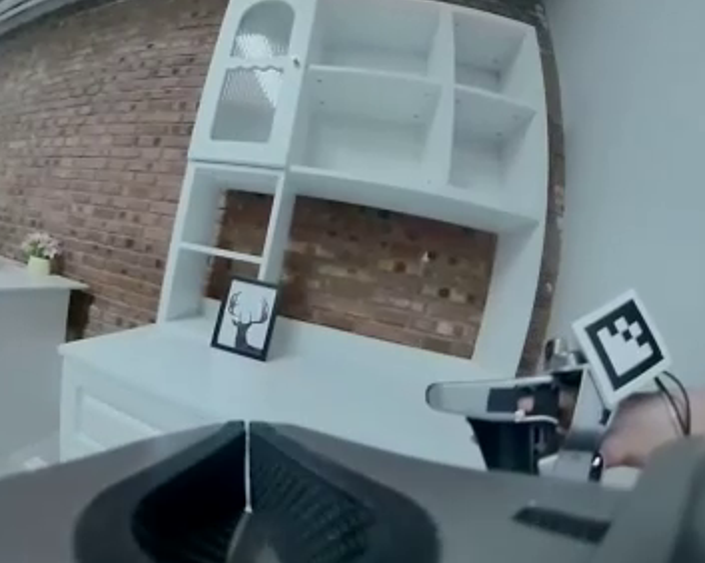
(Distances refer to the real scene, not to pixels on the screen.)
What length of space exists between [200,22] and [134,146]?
2.318 ft

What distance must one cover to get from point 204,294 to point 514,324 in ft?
3.423

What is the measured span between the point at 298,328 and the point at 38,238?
127.7cm

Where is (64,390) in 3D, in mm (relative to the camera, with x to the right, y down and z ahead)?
(-547, 232, 395)

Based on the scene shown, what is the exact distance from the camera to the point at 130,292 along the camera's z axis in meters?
1.030

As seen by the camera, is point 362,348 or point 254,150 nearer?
point 254,150

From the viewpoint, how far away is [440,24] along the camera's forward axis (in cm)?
81.6

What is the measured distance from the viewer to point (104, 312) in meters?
1.020

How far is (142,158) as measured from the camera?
1.024 meters

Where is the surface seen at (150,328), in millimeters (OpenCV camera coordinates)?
(-545, 137, 695)

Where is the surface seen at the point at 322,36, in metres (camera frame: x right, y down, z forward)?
(-0.046, -0.852, 0.894)

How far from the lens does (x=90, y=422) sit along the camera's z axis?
1.310 ft

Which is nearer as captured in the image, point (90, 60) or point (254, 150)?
point (254, 150)

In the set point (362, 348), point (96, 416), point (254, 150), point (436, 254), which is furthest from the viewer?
point (436, 254)

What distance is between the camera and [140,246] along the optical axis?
103.1cm

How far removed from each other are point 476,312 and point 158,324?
1081mm

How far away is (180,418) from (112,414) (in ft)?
0.495

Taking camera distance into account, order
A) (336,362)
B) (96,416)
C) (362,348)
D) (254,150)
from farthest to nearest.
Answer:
(362,348), (336,362), (254,150), (96,416)

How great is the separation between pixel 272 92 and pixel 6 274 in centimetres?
127.3

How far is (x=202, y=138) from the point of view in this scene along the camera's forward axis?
2.414 feet

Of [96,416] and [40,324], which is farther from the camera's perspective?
[40,324]

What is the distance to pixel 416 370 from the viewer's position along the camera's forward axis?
1.023 m

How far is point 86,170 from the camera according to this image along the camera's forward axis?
997mm
